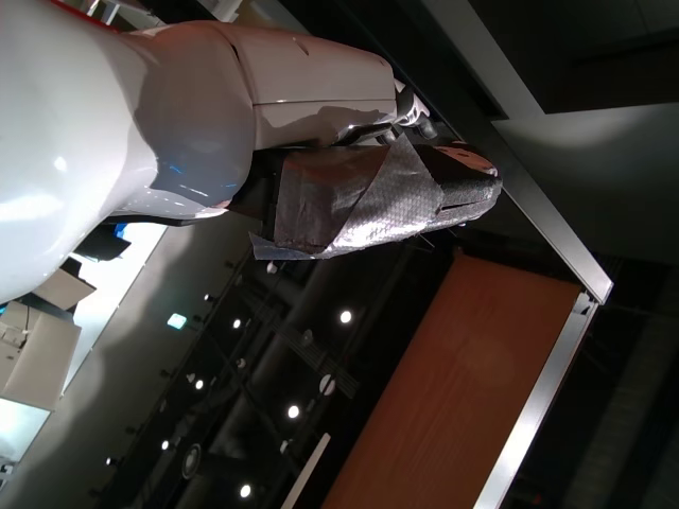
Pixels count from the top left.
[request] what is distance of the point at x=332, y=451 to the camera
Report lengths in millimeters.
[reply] 733
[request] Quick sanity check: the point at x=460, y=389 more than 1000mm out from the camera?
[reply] No.
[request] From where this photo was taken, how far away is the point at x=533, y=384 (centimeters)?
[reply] 55.5
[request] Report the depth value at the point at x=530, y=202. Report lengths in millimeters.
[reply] 439
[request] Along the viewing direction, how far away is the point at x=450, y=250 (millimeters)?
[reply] 793
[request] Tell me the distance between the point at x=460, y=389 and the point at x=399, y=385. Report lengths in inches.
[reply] 5.1
